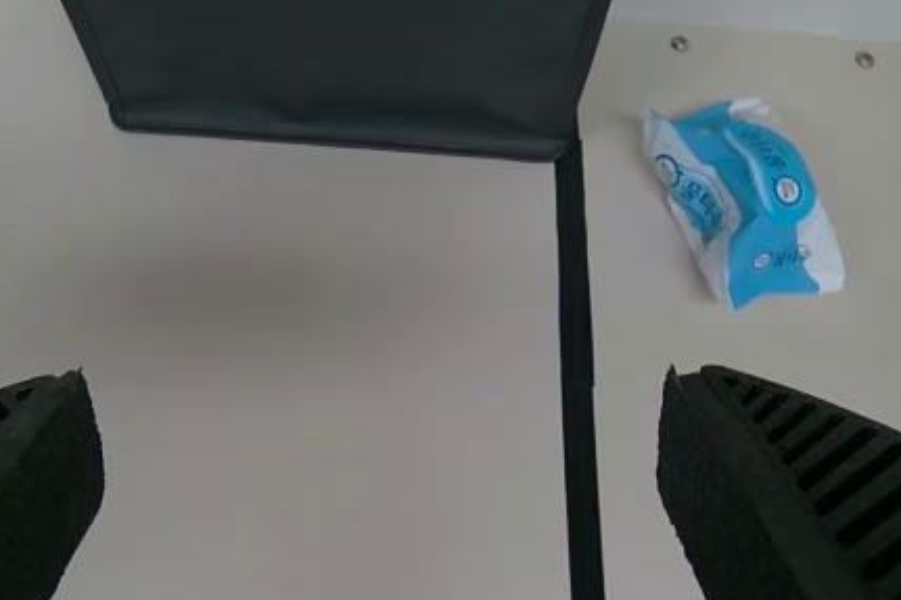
**What would a ruler say the blue-white packet is, lengthwise (centimeters)?**
12.6

**How wide do my fingers need to spread to hold the blue-white packet (centimeters)?**
8.1

**Quick one: depth of the black strip at (573,262) (centimeters)?**
50.6

